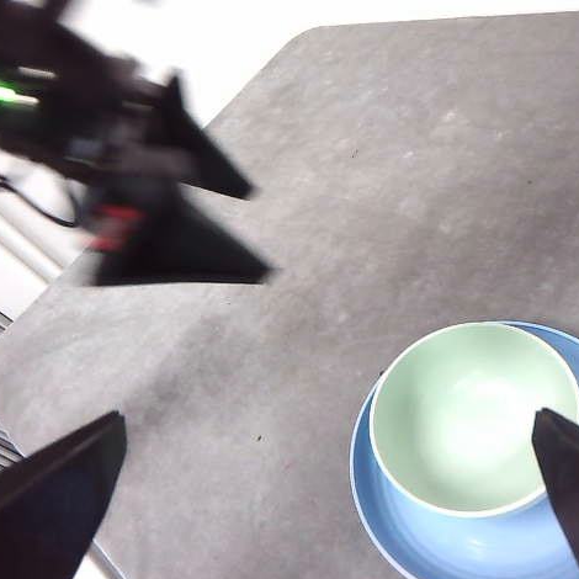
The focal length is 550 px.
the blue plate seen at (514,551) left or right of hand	Right
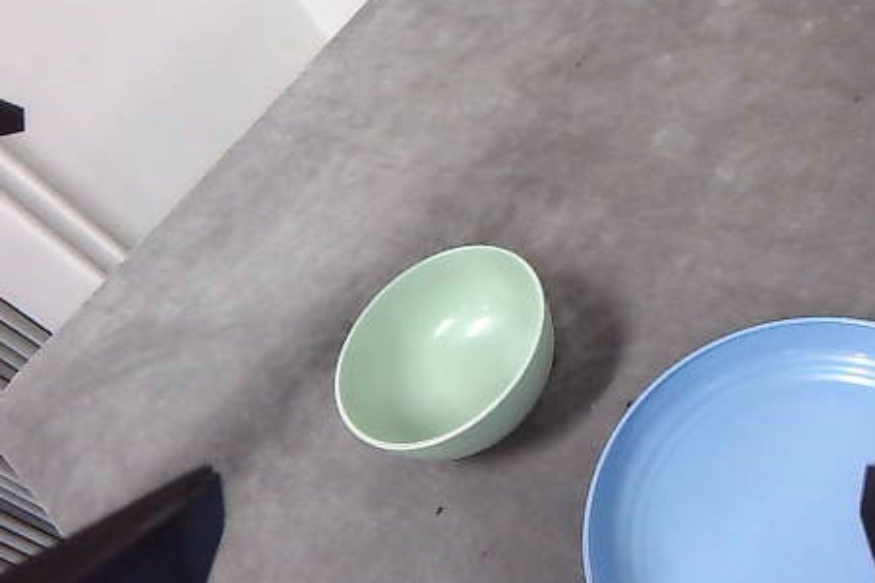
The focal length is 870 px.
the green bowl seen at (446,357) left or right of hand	Left
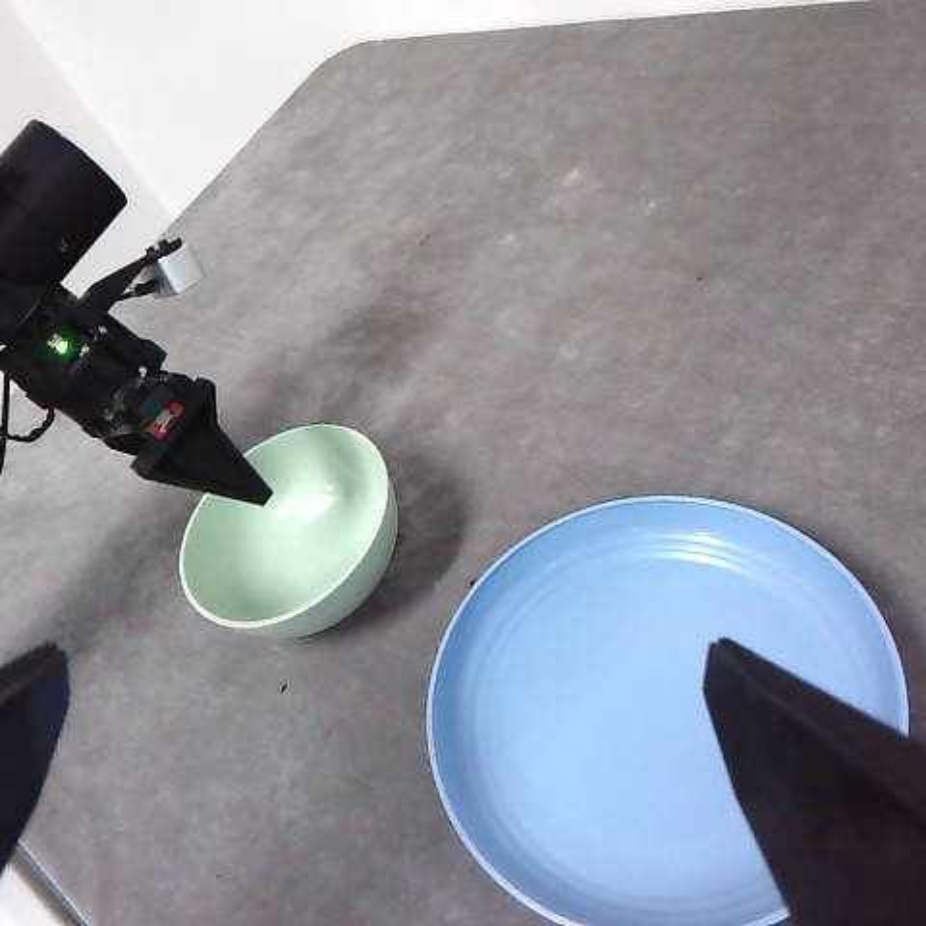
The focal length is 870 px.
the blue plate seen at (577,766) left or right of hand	Right
